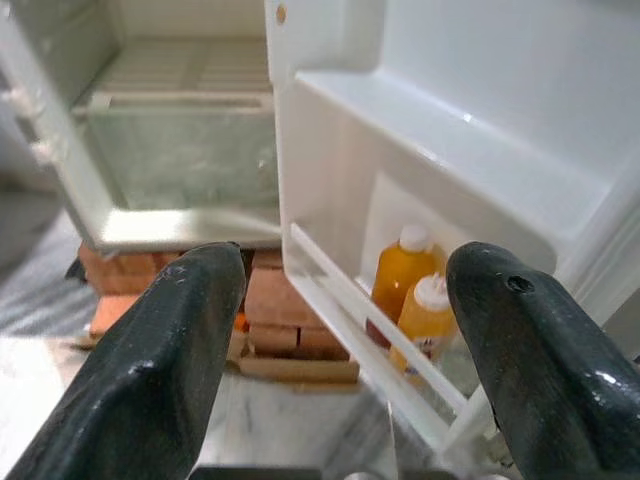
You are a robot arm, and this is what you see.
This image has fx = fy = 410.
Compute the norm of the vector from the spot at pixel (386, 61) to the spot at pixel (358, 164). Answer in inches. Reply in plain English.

Straight-line distance, the spot at pixel (386, 61) to the spot at pixel (358, 164): 4.5 inches.

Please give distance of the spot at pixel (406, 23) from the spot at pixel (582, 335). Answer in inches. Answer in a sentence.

Going straight from the spot at pixel (406, 23) to the spot at pixel (582, 335) covers 14.6 inches.

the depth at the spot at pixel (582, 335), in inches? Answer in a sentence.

The spot at pixel (582, 335) appears at a camera distance of 2.4 inches.

